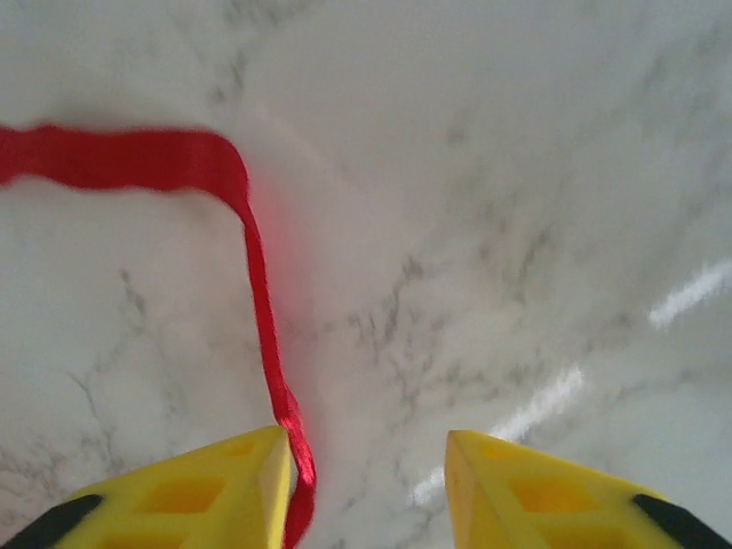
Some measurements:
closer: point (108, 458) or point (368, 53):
point (368, 53)
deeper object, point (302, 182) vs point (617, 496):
point (302, 182)
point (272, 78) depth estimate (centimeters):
11
